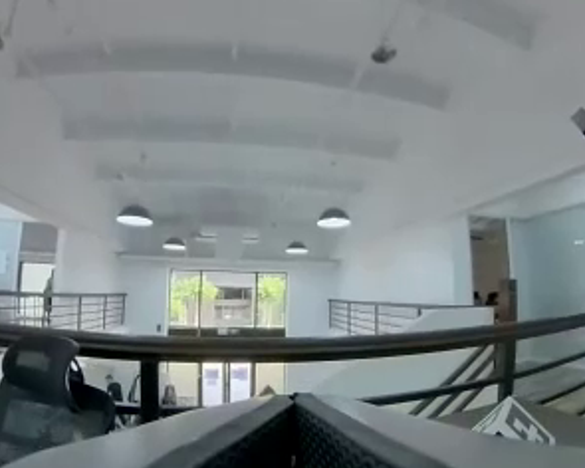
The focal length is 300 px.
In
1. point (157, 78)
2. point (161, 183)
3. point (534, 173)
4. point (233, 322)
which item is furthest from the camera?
point (233, 322)

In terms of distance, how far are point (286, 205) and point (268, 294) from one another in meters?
2.410

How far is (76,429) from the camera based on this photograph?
541mm

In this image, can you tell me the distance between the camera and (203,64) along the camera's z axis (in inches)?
128.60

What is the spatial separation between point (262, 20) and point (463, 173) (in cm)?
309.2

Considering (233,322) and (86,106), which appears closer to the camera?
(86,106)

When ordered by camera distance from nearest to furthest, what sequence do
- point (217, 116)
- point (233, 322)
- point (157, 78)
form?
point (157, 78) < point (217, 116) < point (233, 322)

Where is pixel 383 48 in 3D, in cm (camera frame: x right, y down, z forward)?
(70.0, -144.5, 207.9)

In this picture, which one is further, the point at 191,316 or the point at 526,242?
the point at 191,316

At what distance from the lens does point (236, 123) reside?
15.371 feet

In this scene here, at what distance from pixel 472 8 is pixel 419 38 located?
694mm

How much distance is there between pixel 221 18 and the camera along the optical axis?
2736mm

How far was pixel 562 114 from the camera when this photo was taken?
2.250 m

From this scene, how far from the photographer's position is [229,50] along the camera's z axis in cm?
319.8

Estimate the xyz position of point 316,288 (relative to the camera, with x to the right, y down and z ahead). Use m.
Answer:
(0.627, 1.444, 7.815)

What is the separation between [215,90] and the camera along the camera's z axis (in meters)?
3.849

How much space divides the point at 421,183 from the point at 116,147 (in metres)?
5.311

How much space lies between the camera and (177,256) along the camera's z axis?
24.005 ft

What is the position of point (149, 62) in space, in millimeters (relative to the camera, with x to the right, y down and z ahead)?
(-1706, -2066, 3155)

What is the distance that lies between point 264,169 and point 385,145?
7.822ft

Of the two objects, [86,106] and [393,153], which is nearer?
[86,106]

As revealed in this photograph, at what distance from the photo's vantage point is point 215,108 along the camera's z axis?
4.259 m

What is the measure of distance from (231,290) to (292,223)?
239.2cm
